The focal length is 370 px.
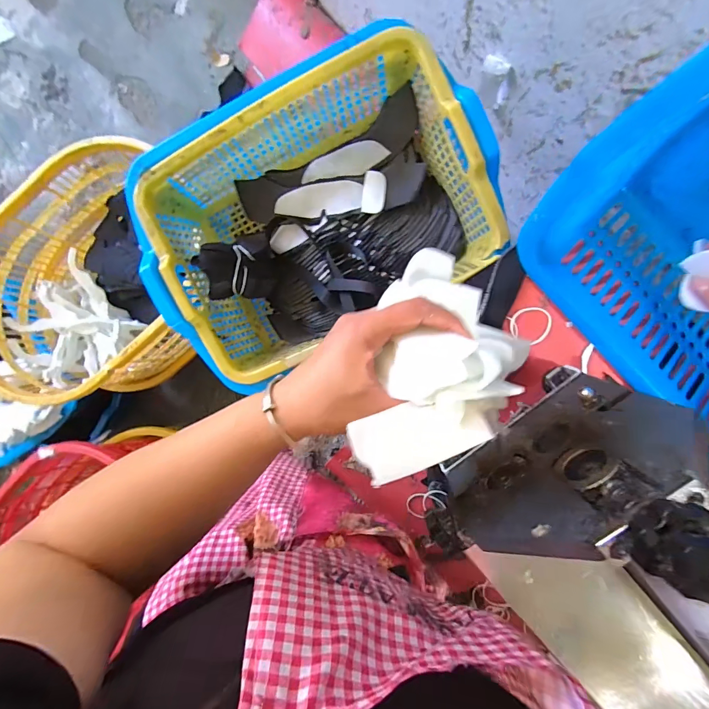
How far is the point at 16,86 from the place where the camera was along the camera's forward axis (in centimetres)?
124.0

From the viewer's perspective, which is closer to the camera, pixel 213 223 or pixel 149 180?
pixel 149 180

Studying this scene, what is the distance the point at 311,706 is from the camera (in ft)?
0.495

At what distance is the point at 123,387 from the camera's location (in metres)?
0.925

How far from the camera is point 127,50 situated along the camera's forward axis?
3.831 feet

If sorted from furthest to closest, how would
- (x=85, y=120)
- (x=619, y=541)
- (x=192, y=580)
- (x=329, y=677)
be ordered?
(x=85, y=120)
(x=192, y=580)
(x=619, y=541)
(x=329, y=677)

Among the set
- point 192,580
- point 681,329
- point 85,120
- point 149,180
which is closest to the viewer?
point 192,580

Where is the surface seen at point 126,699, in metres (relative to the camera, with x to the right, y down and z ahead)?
(-0.091, 0.138, 0.147)

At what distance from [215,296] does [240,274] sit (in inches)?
2.31

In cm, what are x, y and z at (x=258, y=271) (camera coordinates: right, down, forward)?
(-15.9, -13.8, 60.9)

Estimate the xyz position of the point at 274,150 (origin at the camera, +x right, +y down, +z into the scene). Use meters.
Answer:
(-0.137, -0.347, 0.622)

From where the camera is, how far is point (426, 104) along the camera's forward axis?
55.0 centimetres

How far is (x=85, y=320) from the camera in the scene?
93.3 cm

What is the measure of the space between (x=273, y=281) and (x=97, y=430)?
2.923 ft

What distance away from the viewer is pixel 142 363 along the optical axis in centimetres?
89.6

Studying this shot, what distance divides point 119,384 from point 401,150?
0.820 meters

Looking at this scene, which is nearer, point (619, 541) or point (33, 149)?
point (619, 541)

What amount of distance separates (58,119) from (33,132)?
9.7 cm

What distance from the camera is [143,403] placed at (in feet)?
4.102

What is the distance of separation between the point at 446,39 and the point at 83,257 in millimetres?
981

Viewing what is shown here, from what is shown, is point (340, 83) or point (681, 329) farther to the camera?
point (340, 83)

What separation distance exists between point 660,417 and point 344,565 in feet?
0.836

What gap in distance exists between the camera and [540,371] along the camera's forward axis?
1.612ft
